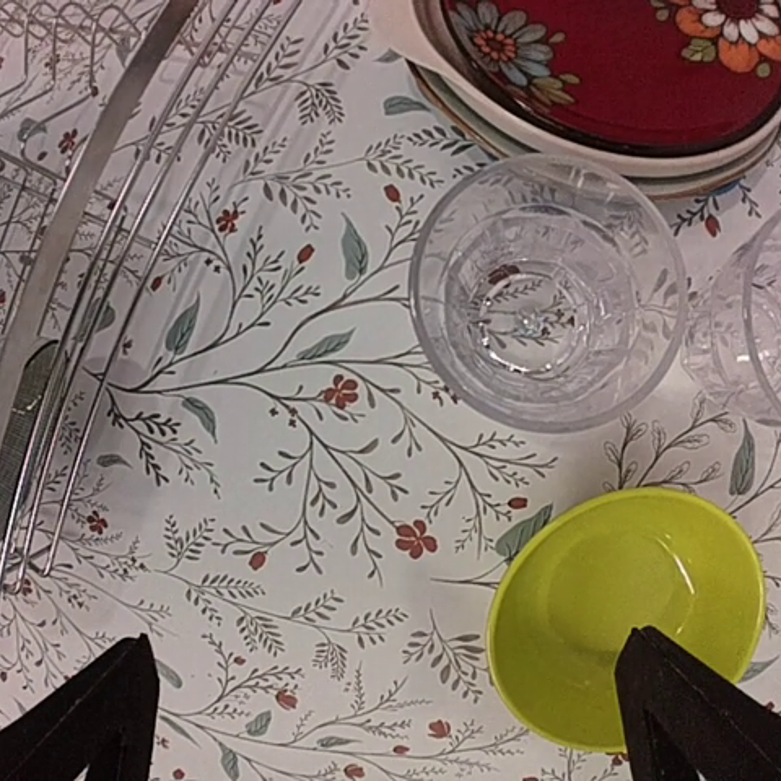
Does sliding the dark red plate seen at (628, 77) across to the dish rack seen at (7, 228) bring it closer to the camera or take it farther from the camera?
farther
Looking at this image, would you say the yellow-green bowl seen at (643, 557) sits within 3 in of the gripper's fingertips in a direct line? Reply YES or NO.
NO
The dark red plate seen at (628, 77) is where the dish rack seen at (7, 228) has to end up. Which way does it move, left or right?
right
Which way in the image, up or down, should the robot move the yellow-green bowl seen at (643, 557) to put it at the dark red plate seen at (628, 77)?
up
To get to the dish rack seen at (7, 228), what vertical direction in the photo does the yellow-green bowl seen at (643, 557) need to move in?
up
